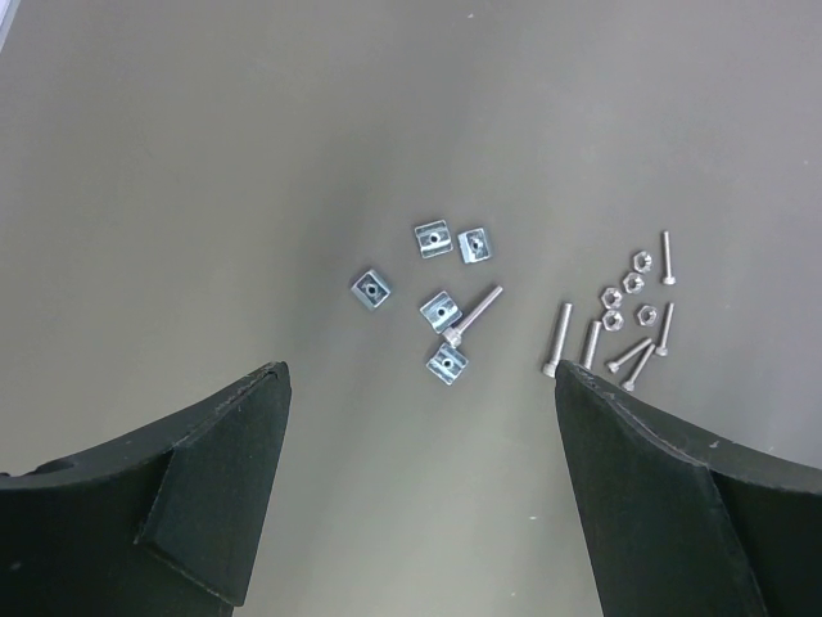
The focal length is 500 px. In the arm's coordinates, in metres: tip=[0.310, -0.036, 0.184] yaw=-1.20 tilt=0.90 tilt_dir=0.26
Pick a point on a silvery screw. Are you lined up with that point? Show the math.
Silvery screw: at (632, 378)
Spot straight below the gripper: (390, 346)
Gap right in the image ≈ 0.158 m
Gap up in the image ≈ -0.023 m
Image right, in the arm's axes = (cos(yaw), sin(yaw)) = (cos(-1.20), sin(-1.20)) = (0.362, -0.932)
Image up, in the arm's axes = (-sin(yaw), cos(yaw)) = (0.932, 0.362)
Move = gap right · image right + gap up · image up = 0.158 · (0.362, -0.932) + (-0.023) · (0.932, 0.362) = (0.036, -0.156) m
Goal = tip + move = (0.310, -0.036) + (0.036, -0.156) = (0.346, -0.192) m
Length of the move = √(0.036² + (-0.156)²) = 0.160 m
Lined up (within 0.02 m)? 0.160 ≥ 0.02, so no
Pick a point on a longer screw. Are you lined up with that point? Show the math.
Longer screw: at (452, 333)
Spot straight below the gripper: (390, 346)
Gap right in the image ≈ 0.038 m
Gap up in the image ≈ 0.008 m
Image right, in the arm's axes = (cos(yaw), sin(yaw)) = (cos(-1.20), sin(-1.20)) = (0.362, -0.932)
Image up, in the arm's axes = (-sin(yaw), cos(yaw)) = (0.932, 0.362)
Move = gap right · image right + gap up · image up = 0.038 · (0.362, -0.932) + 0.008 · (0.932, 0.362) = (0.021, -0.033) m
Goal = tip + move = (0.310, -0.036) + (0.021, -0.033) = (0.331, -0.069) m
Length of the move = √(0.021² + (-0.033)²) = 0.039 m
Lined up (within 0.02 m)? 0.039 ≥ 0.02, so no
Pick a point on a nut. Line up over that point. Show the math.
Nut: at (612, 296)
Spot straight below the gripper: (390, 346)
Gap right in the image ≈ 0.145 m
Gap up in the image ≈ 0.031 m
Image right, in the arm's axes = (cos(yaw), sin(yaw)) = (cos(-1.20), sin(-1.20)) = (0.362, -0.932)
Image up, in the arm's axes = (-sin(yaw), cos(yaw)) = (0.932, 0.362)
Move = gap right · image right + gap up · image up = 0.145 · (0.362, -0.932) + 0.031 · (0.932, 0.362) = (0.081, -0.124) m
Goal = tip + move = (0.310, -0.036) + (0.081, -0.124) = (0.391, -0.160) m
Length of the move = √(0.081² + (-0.124)²) = 0.148 m
Lined up already (within 0.02 m)? 0.148 ≥ 0.02, so no
